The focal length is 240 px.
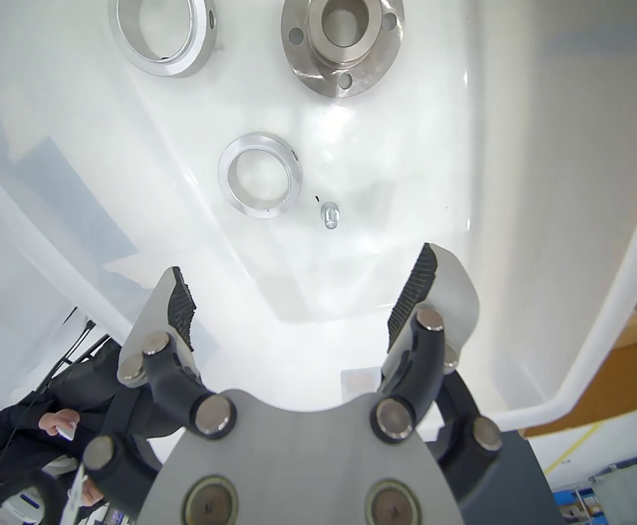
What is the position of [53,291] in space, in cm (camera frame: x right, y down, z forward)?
(-25.1, 3.6, 23.3)

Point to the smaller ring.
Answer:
[260, 174]

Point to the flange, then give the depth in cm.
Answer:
(341,44), 9.9 cm

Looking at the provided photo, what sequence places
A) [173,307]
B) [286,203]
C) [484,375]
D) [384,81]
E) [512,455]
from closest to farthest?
[173,307] < [384,81] < [286,203] < [484,375] < [512,455]

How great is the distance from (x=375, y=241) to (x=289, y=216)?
6.6 cm

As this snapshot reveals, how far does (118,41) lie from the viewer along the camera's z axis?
0.107 m

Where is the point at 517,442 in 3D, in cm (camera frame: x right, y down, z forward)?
(69.2, 59.7, 67.7)

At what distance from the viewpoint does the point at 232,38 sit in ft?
0.372

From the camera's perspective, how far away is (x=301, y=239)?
17.8cm

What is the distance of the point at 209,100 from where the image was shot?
0.428 ft

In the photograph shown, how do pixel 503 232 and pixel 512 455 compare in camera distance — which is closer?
pixel 503 232

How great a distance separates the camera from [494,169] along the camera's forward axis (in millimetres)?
137

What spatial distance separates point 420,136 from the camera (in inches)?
5.18

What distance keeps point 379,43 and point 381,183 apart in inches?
2.79

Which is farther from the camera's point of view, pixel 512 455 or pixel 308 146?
pixel 512 455

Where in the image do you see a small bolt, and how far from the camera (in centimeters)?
(330,216), 15.9 centimeters

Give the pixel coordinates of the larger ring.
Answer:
[163, 38]

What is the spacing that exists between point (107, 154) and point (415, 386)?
0.682 feet

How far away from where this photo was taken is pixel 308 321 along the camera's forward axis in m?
0.231

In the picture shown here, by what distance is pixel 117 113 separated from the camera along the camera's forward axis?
5.40 inches
